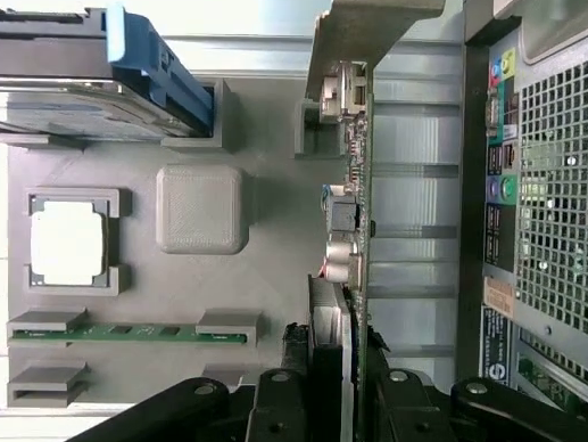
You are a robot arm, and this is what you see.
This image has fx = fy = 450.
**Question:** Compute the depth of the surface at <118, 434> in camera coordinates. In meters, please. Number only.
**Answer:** 0.086

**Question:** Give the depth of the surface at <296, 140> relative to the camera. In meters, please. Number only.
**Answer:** 0.243

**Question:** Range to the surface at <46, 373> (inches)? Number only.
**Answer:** 11.1

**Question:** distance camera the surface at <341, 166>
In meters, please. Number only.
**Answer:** 0.282

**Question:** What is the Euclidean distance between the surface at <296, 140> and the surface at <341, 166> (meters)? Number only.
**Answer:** 0.050

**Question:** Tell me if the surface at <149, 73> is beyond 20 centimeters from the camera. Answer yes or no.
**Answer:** no

